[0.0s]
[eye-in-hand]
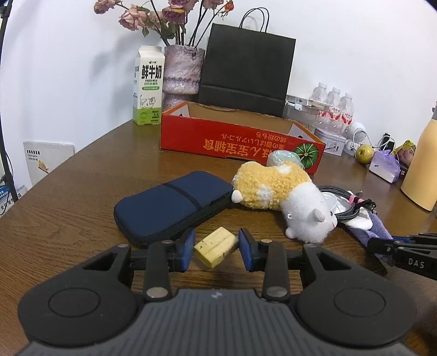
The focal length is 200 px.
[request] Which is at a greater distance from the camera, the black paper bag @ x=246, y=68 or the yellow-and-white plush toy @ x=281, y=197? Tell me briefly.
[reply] The black paper bag is farther.
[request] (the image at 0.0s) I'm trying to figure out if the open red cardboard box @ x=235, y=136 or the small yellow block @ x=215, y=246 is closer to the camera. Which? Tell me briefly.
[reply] Closer: the small yellow block
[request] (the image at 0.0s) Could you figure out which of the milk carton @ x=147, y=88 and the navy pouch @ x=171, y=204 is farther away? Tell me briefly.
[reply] The milk carton, I'd say.
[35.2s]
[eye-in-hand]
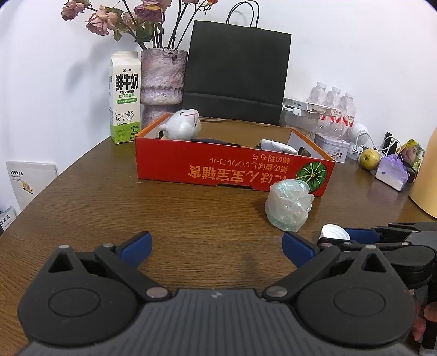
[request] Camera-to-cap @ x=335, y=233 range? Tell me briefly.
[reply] It's 21.1 centimeters away.
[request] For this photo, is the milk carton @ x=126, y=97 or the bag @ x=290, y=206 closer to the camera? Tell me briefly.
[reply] The bag is nearer.
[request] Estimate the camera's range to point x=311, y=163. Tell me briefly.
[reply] 29.6 centimeters or so.
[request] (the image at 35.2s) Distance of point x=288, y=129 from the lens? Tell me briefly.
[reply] Around 49.2 centimeters.
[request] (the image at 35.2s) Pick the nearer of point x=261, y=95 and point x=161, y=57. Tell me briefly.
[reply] Point x=161, y=57, I think.
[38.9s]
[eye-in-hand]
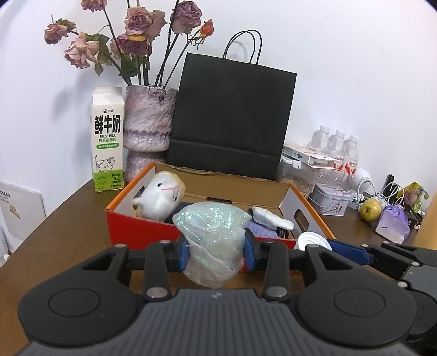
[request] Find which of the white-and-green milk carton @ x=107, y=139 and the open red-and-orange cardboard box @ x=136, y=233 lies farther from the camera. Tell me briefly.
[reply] the white-and-green milk carton
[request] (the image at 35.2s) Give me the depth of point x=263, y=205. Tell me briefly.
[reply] 28.9 centimeters.
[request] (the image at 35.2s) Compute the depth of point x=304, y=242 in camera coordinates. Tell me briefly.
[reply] Roughly 10.8 centimeters.
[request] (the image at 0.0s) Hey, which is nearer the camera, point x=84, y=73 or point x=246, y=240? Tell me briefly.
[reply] Point x=246, y=240, by the look of it.
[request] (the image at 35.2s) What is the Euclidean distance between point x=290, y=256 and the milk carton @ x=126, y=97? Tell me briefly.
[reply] My estimate is 46.9 centimeters.
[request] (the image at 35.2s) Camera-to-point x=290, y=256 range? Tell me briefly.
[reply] 12.0 centimeters.
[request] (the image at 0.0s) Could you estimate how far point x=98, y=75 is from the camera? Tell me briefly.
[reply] 60.3 centimeters from the camera.
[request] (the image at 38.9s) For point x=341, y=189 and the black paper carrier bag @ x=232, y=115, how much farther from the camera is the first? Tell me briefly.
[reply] Looks like 9.3 centimeters.
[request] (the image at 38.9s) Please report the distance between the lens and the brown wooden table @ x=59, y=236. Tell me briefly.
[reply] The depth is 25.3 centimeters.
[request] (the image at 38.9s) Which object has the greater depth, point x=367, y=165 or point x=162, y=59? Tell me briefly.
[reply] The farther one is point x=367, y=165.
